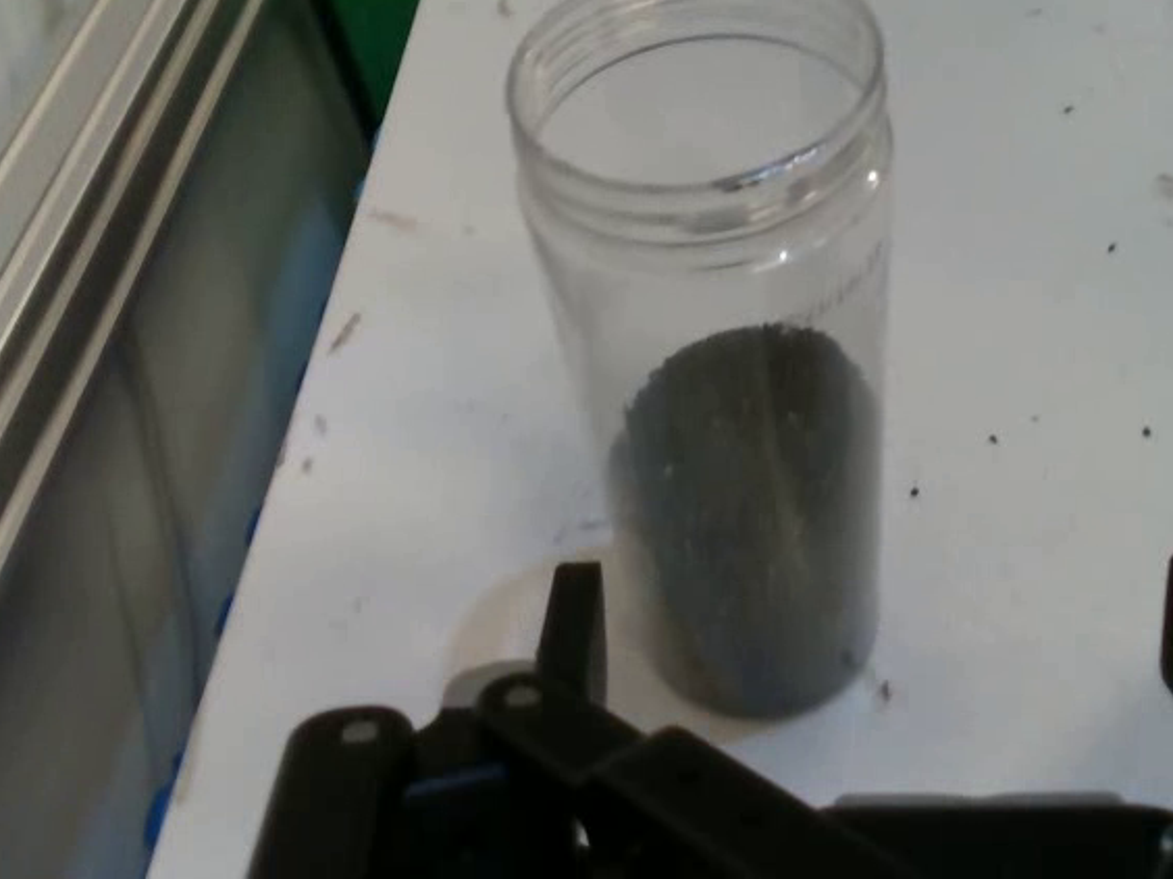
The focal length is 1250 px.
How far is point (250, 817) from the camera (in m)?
0.32
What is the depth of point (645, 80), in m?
0.23
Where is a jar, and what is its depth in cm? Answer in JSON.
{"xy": [699, 109], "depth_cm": 22.8}
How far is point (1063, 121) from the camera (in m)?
0.44
